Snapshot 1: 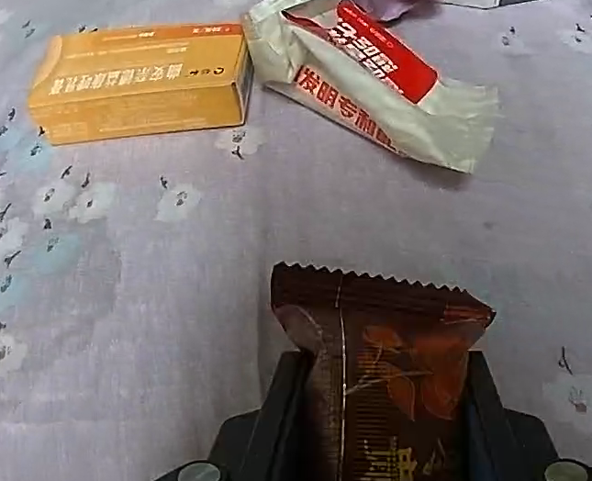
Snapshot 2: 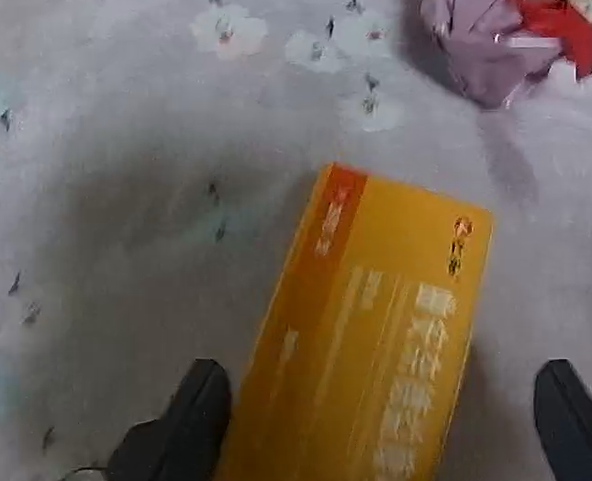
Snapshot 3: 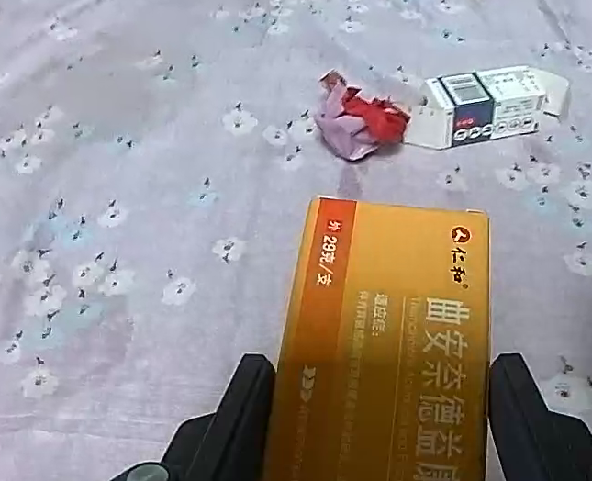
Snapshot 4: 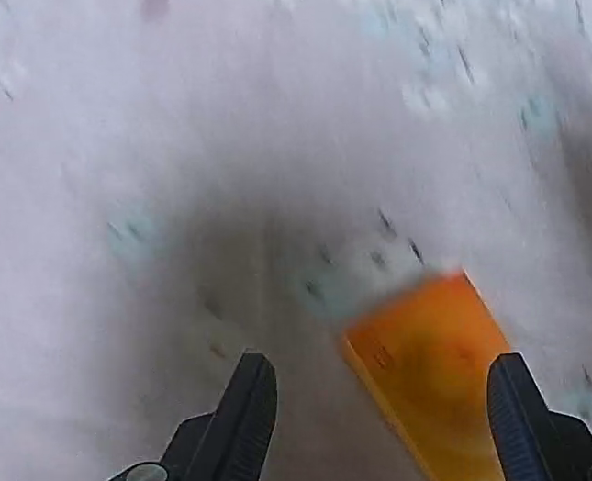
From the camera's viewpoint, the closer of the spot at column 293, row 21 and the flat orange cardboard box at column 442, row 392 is the flat orange cardboard box at column 442, row 392.
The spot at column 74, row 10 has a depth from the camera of 26 cm.
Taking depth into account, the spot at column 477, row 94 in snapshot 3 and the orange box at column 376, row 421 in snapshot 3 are 28 cm apart.
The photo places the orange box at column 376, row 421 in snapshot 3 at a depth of 11 cm.
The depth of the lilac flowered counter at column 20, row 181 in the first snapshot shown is 24 cm.
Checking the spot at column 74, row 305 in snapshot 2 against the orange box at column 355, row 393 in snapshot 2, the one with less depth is the orange box at column 355, row 393 in snapshot 2.
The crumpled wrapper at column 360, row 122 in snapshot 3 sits 32 cm from the camera.
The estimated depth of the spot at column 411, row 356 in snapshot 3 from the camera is 11 cm.
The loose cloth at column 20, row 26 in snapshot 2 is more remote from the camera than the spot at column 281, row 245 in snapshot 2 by 3 cm.
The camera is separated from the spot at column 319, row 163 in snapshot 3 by 36 cm.
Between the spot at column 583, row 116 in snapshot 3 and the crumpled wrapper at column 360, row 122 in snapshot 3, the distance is 18 cm.
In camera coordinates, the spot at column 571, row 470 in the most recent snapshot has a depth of 7 cm.
